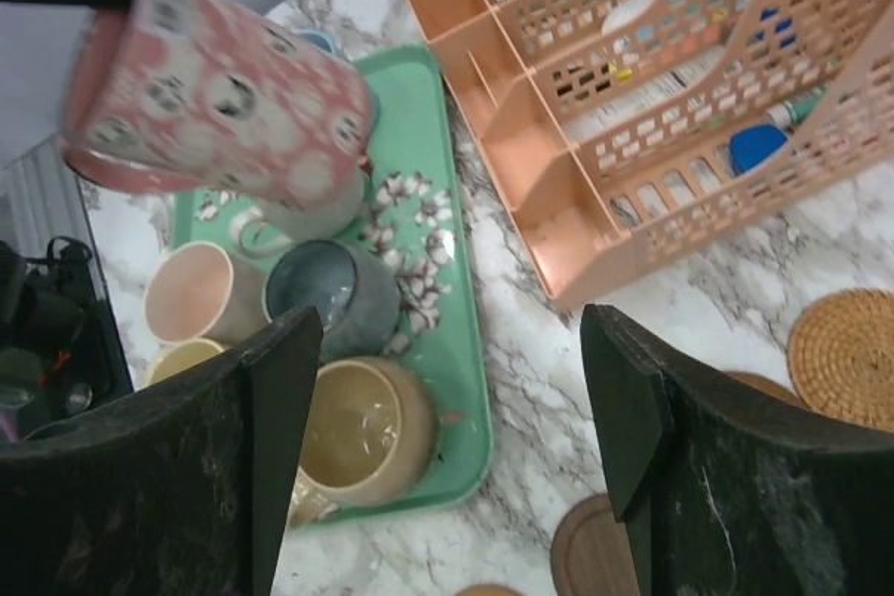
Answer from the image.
How far do I need to slide sideways to line up with the woven disc at (868, 350)?
1. right: 276 mm
2. left: 276 mm
1.
What's the approach-axis offset to the woven disc at (868, 350) from the fingertips?
1. 50 mm
2. 110 mm
2.
